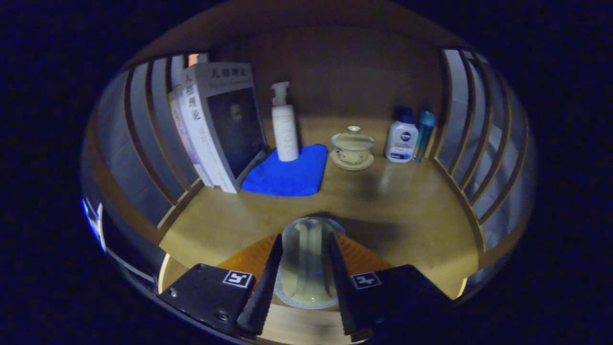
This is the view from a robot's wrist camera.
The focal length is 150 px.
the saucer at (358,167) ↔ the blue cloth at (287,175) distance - 0.128 meters
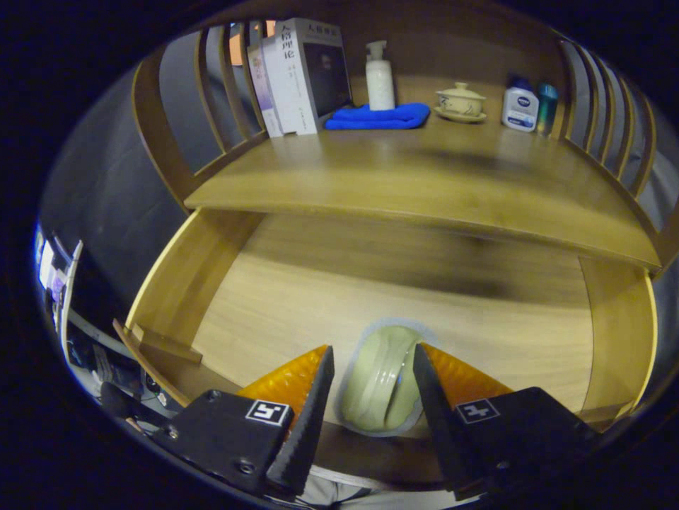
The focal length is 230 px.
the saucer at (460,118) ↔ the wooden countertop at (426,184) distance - 0.237 meters
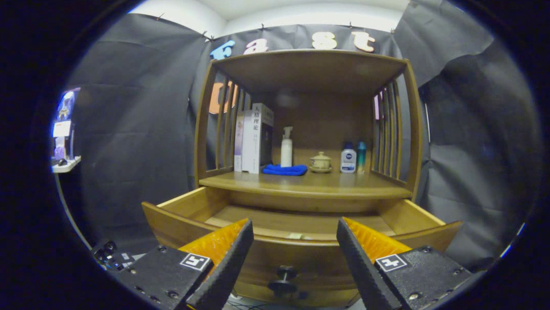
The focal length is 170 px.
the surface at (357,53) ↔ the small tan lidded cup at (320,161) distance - 0.431 meters
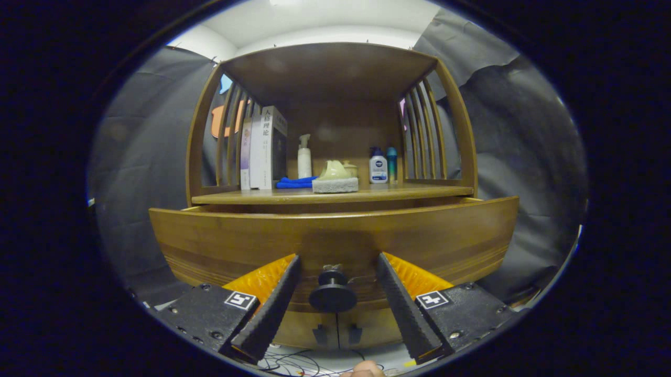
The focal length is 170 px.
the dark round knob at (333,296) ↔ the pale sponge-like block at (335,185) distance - 0.182 meters
